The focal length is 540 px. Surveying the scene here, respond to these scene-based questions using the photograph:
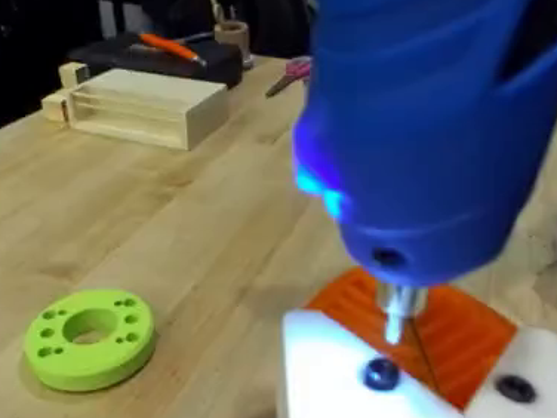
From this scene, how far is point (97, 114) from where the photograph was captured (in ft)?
2.363

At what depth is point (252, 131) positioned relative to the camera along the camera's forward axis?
0.732 meters

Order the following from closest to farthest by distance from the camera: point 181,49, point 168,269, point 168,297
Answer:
point 168,297
point 168,269
point 181,49

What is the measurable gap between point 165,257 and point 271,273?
0.098 metres

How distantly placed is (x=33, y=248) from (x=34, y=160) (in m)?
0.194

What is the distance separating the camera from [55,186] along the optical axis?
1.929 ft

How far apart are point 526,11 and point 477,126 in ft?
0.065

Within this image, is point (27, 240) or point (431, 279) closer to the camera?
point (431, 279)

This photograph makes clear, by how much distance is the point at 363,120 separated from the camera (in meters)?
0.105

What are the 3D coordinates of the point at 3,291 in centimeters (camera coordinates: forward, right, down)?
(43.4, -22.7, 6.8)

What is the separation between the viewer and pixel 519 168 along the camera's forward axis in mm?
109

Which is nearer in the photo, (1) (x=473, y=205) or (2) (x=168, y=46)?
(1) (x=473, y=205)

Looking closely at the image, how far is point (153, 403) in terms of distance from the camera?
34.0 centimetres

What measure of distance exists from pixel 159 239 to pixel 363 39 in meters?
0.427

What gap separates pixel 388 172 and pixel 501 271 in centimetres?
40.5

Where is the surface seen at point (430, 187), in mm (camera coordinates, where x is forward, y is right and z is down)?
(108, 30, -4)

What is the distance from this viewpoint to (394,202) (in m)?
0.113

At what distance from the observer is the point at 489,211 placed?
0.372 ft

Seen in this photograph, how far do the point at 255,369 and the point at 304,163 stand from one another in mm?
295

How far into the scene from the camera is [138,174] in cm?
61.6

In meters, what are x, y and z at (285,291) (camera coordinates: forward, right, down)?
(0.442, 0.005, 0.068)

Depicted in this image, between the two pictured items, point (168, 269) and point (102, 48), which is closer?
point (168, 269)

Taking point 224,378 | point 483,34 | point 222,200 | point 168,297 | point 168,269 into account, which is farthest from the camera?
point 222,200
